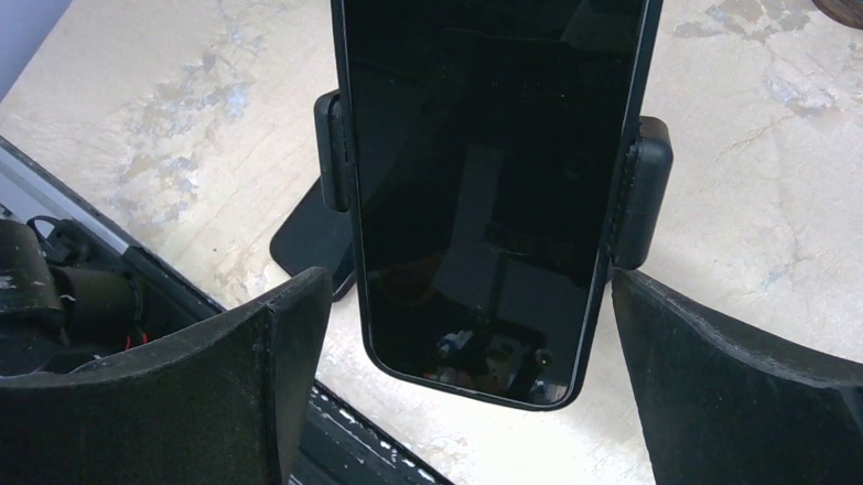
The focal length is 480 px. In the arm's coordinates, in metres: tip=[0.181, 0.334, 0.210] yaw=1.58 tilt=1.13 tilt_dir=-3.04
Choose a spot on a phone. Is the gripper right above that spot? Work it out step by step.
Phone: pixel (495, 46)
Spot straight below the gripper: (471, 277)
Gap right in the image: about 0.015 m
Gap up in the image: about 0.046 m
Image right, in the arm's axes = (cos(yaw), sin(yaw)) = (cos(1.58), sin(1.58)) = (-0.009, 1.000)
Image up, in the arm's axes = (-sin(yaw), cos(yaw)) = (-1.000, -0.009)
Move = gap right * image right + gap up * image up = 0.015 * (-0.009, 1.000) + 0.046 * (-1.000, -0.009) = (-0.046, 0.015) m
Goal = tip + move = (0.181, 0.334) + (-0.046, 0.015) = (0.135, 0.349) m
Distance to move = sqrt((-0.046)^2 + 0.015^2) = 0.048 m
Lined up (within 0.02 m)? 0.048 >= 0.02, so no
